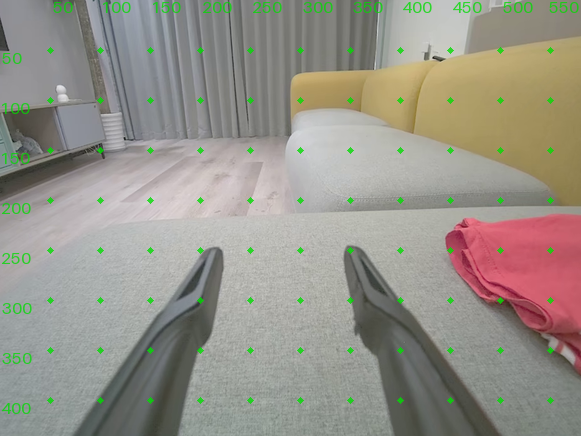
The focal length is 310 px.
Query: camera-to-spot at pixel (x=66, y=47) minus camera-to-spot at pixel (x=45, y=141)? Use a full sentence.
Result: Seen from the camera, the spot at pixel (x=66, y=47) lies further off than the spot at pixel (x=45, y=141) by about 1.5 feet.
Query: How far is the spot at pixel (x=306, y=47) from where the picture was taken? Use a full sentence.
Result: The distance between the lens and the spot at pixel (x=306, y=47) is 11.0 feet.
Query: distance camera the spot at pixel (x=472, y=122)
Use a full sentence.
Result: Relative to the camera, the spot at pixel (x=472, y=122) sits at a depth of 3.6 feet.
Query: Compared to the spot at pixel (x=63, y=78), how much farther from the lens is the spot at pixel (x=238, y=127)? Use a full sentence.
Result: Depth-wise, the spot at pixel (x=238, y=127) exceeds the spot at pixel (x=63, y=78) by 3.5 feet.
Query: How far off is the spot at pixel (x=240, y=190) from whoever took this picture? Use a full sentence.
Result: The spot at pixel (x=240, y=190) is at a depth of 5.9 feet.
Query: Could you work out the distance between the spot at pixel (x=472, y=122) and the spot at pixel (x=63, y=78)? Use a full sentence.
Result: distance from the spot at pixel (x=472, y=122) to the spot at pixel (x=63, y=78) is roughly 10.4 feet
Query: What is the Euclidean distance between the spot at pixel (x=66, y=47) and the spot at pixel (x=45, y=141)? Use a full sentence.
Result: The vector from the spot at pixel (x=66, y=47) to the spot at pixel (x=45, y=141) has a length of 3.6 feet.
